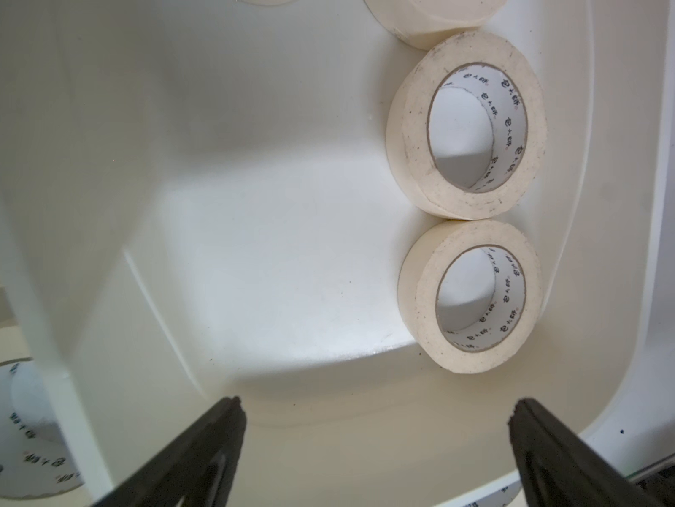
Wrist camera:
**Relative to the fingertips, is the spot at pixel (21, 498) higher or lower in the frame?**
Lower

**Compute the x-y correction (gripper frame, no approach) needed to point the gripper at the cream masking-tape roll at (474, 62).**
6.5 centimetres to the right, 10.9 centimetres up

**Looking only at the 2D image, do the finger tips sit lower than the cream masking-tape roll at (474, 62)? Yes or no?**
Yes

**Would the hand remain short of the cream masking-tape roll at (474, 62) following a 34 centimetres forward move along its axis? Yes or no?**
No

